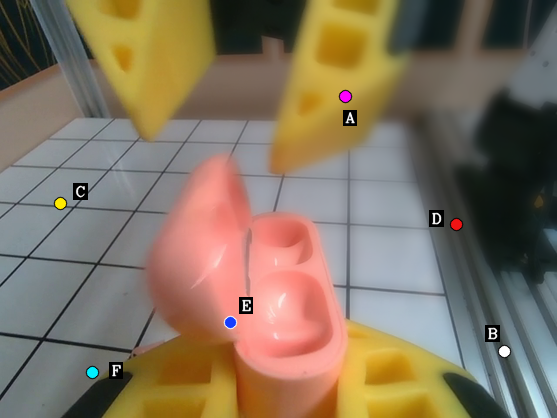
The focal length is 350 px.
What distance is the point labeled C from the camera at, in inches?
The z-distance from the camera to the point labeled C is 20.4 inches.
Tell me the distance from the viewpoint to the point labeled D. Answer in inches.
The camera is separated from the point labeled D by 17.2 inches.
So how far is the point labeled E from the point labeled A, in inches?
The real-world distance between the point labeled E and the point labeled A is approximately 2.2 inches.
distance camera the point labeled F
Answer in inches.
Looking through the camera, the point labeled F is about 12.3 inches away.
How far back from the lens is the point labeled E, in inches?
The depth of the point labeled E is 2.4 inches.
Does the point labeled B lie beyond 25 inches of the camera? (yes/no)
No
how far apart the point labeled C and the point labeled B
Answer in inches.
The distance from the point labeled C to the point labeled B is 23.3 inches.
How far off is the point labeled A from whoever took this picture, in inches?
From the lens, the point labeled A is about 3.1 inches away.
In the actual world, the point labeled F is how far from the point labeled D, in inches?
The segment joining the point labeled F and the point labeled D has a length of 17.2 inches.
